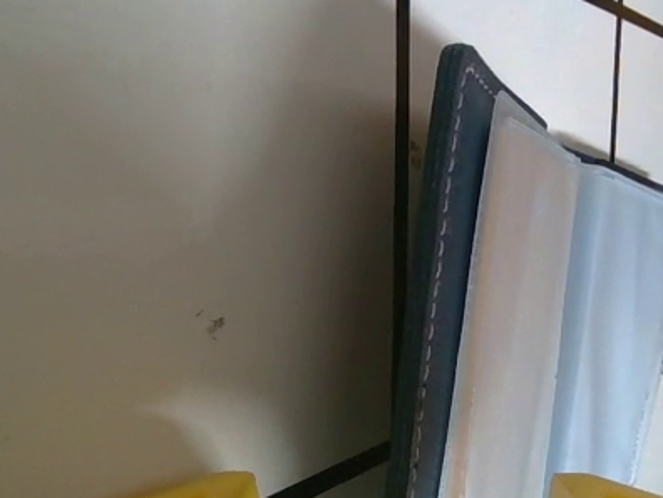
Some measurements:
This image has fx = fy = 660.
(1) Which sits further from the lens, the holder @ (x=531, y=361) or the white tiled table @ (x=114, y=108)?
Solution: The holder.
(2) How far away does the spot at pixel (x=213, y=438) sit from the point where this was shot (meters)?
Solution: Around 0.097 m.
(3) From where this photo was taken, how far away is the spot at pixel (x=308, y=470) (meters)?
Solution: Around 0.111 m.
(4) camera to the spot at pixel (x=442, y=420) distance pls
I need it in meters.
Solution: Around 0.101 m.
